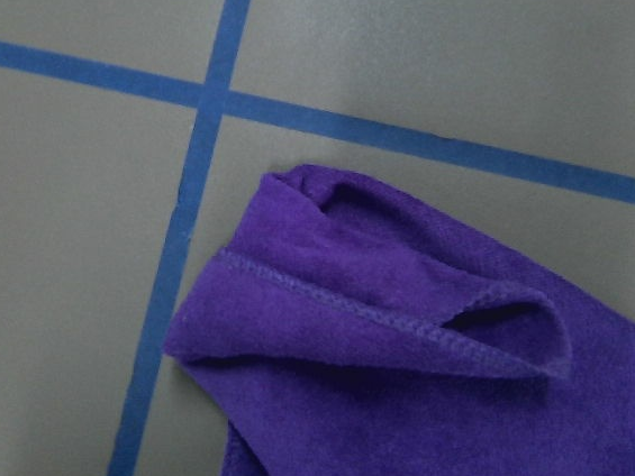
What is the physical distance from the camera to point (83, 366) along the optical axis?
0.652ft

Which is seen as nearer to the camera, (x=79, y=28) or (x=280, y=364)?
(x=280, y=364)

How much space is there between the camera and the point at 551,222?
20.0 centimetres

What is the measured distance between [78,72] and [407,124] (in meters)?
0.13

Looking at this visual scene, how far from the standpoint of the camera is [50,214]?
202 millimetres

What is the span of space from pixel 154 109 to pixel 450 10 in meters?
0.12

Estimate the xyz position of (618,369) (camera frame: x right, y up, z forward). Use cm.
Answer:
(11.0, -4.8, 18.9)

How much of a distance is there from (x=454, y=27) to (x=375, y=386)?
0.464 ft

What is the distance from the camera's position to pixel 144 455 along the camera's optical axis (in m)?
0.20

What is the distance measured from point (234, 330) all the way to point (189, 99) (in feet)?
0.31

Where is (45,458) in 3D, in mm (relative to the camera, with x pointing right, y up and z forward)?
(-103, -84, 197)

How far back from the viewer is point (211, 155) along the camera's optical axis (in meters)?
0.20

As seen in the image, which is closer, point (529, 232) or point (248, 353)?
point (248, 353)

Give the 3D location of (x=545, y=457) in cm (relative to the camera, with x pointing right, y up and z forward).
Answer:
(8.2, -7.9, 18.8)

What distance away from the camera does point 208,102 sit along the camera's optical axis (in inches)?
8.03

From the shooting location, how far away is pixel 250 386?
0.18 metres

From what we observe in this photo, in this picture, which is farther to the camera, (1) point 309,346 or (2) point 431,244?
(2) point 431,244

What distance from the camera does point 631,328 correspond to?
0.19m

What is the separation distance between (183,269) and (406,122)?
4.08 inches

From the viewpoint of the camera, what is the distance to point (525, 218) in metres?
0.20

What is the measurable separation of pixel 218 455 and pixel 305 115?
135 mm
